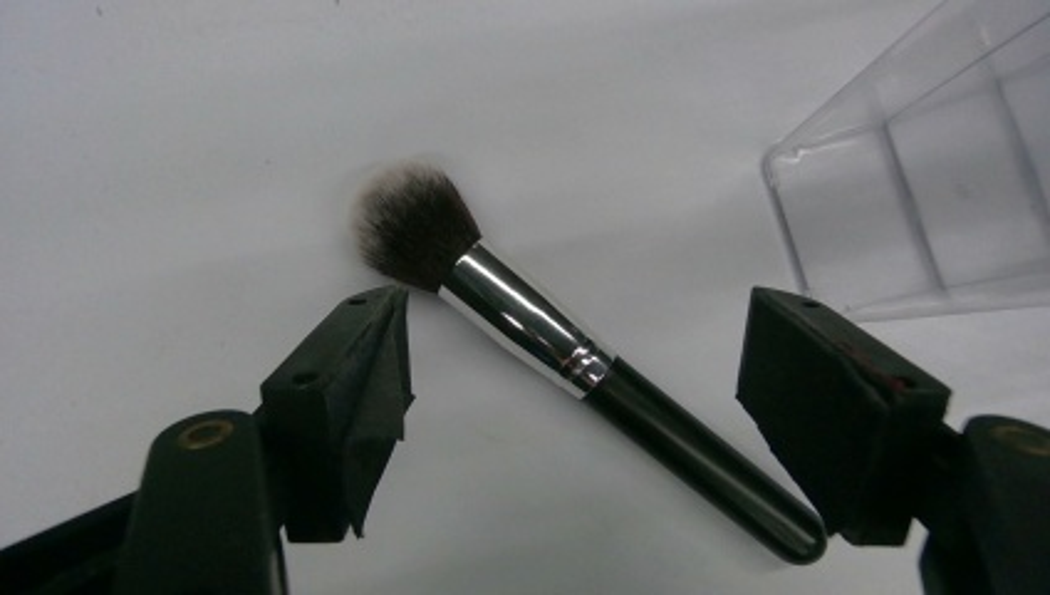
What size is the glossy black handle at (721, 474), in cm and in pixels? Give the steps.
Actual span ≈ 7.7 cm
Endpoints: (602, 380), (821, 554)
Apparent span = √((821 - 602)² + (554 - 380)²) = 280 px
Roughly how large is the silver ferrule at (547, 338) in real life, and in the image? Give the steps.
Actual span ≈ 5.0 cm
Endpoints: (457, 265), (599, 381)
Apparent span = √((599 - 457)² + (381 - 265)²) = 183 px
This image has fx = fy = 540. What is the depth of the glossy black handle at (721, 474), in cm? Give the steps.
Depth = focal length · actual span / apparent span = 540 · 7.7 / 280 = 14.8 cm
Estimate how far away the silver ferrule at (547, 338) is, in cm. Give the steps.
Depth = focal length · actual span / apparent span = 540 · 5.0 / 183 = 14.8 cm
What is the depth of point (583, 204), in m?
0.17
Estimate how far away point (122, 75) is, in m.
0.17
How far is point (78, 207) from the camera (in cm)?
16.4
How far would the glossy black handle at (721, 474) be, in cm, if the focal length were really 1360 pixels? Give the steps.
Depth = focal length · actual span / apparent span = 1360 · 7.7 / 280 = 37.4 cm
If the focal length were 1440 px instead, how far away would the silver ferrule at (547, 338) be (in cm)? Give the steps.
Depth = focal length · actual span / apparent span = 1440 · 5.0 / 183 = 39.3 cm
